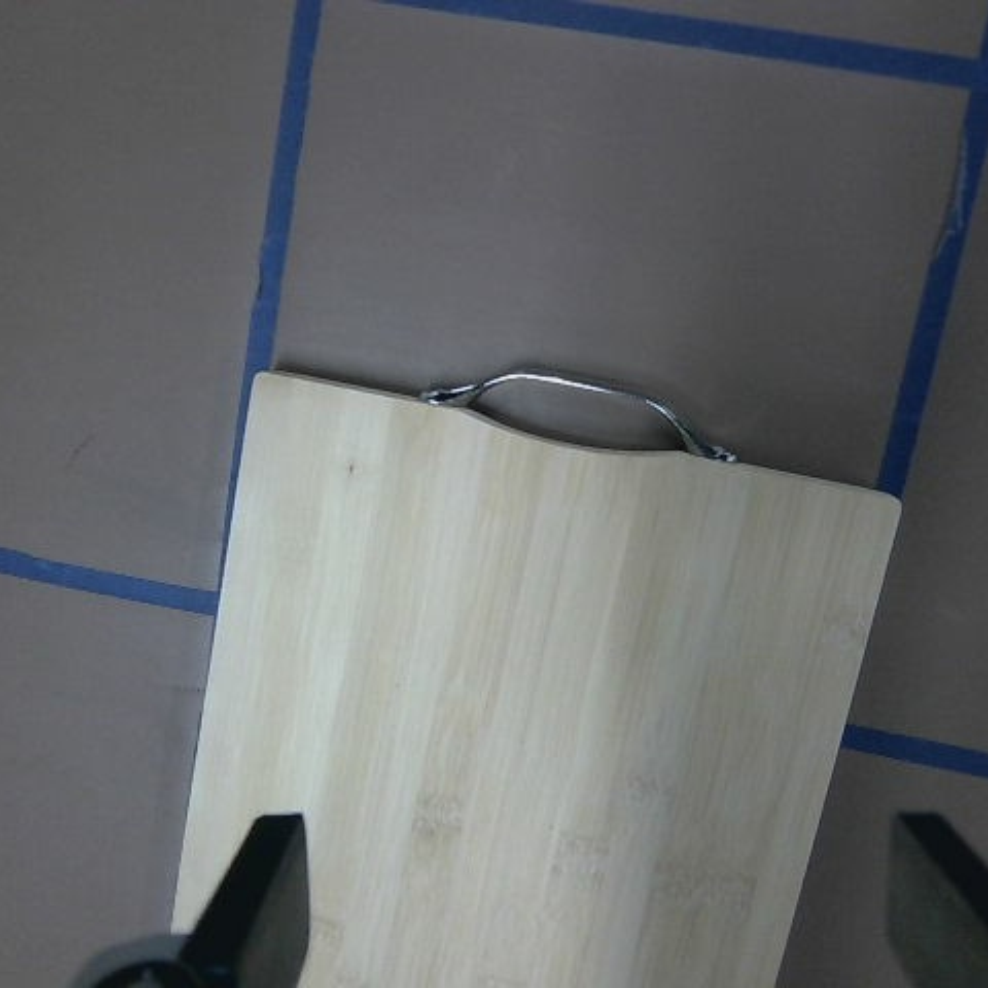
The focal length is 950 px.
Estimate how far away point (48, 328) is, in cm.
37.9
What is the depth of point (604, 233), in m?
0.347
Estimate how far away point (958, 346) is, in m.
0.338
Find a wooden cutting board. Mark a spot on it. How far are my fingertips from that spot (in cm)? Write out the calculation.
Where the fingertips would meet: pixel (589, 840), depth ~ 16.0 cm
Wooden cutting board: pixel (540, 678), depth ~ 36.0 cm
Ahead = object depth - fingertip depth = 36.0 - 16.0 = 20.0 cm
Right of the fingertips ~ -0.3 cm
Down from the fingertips ~ 1.1 cm
Straight-line distance = sqrt(ahead**2 + right**2 + down**2) = sqrt(20.0**2 + (-0.3)**2 + 1.1**2) = 20.0 cm
